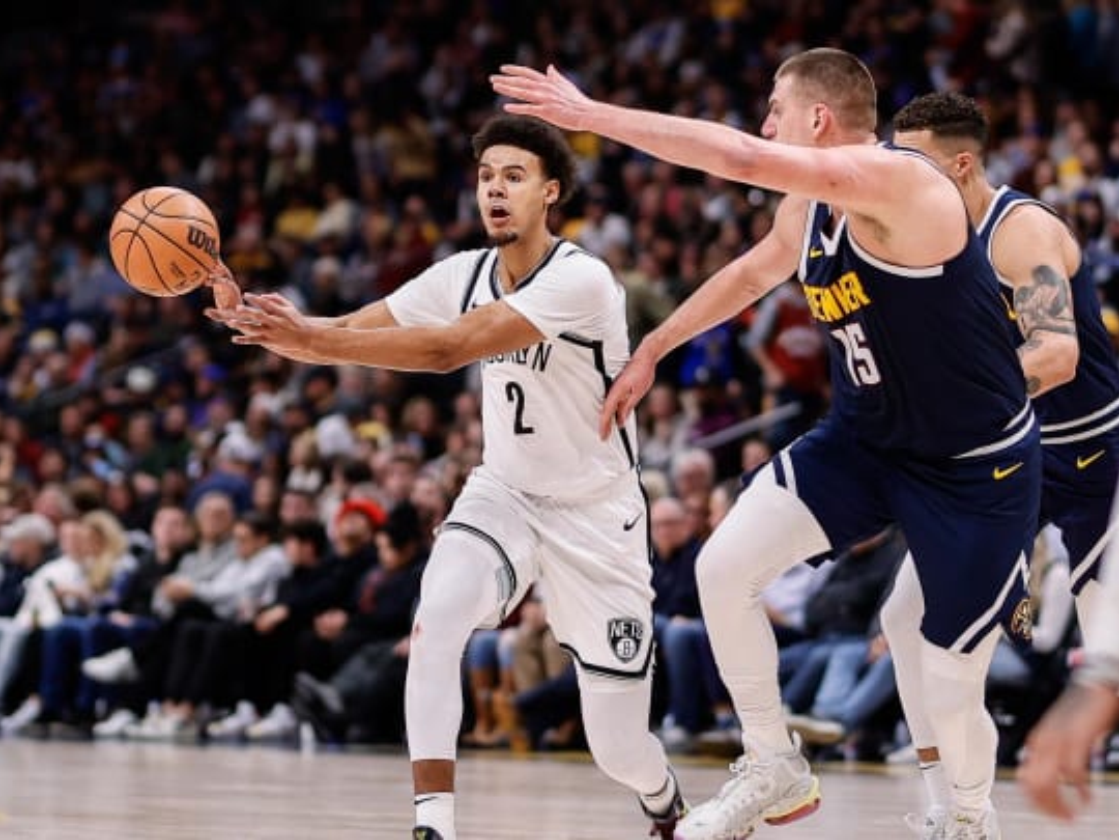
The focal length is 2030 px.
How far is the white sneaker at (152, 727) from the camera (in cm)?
1377.3
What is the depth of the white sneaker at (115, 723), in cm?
1403.9
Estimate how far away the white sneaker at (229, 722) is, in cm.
1346.9
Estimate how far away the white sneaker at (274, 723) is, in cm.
1325.8
